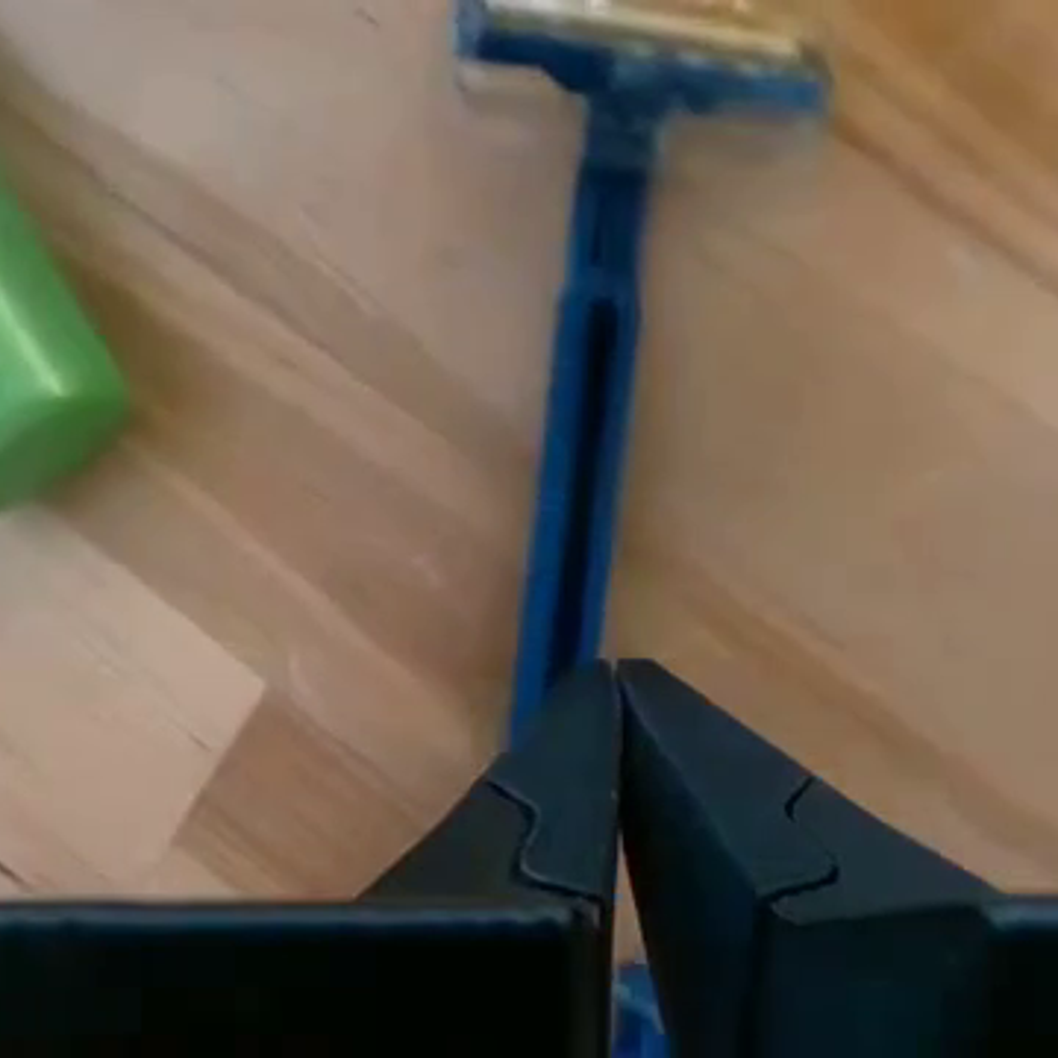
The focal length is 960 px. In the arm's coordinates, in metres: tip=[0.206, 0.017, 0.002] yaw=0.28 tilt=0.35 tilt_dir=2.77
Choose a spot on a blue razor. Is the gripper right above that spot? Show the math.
Blue razor: at (577, 504)
Where the gripper would land: (639, 676)
Offset right in the picture ≈ -0.008 m
Offset up in the picture ≈ 0.021 m
Picture right, in the arm's axes = (cos(yaw), sin(yaw)) = (cos(0.28), sin(0.28)) = (0.961, 0.276)
Picture up, in the arm's axes = (-sin(yaw), cos(yaw)) = (-0.276, 0.961)
Move = offset right * picture right + offset up * picture up = -0.008 * (0.961, 0.276) + 0.021 * (-0.276, 0.961) = (-0.013, 0.018) m
New position = tip + move = (0.206, 0.017) + (-0.013, 0.018) = (0.193, 0.035) m
Distance to move = sqrt((-0.013)^2 + 0.018^2) = 0.022 m
Lined up (within 0.02 m)? 0.022 >= 0.02, so no
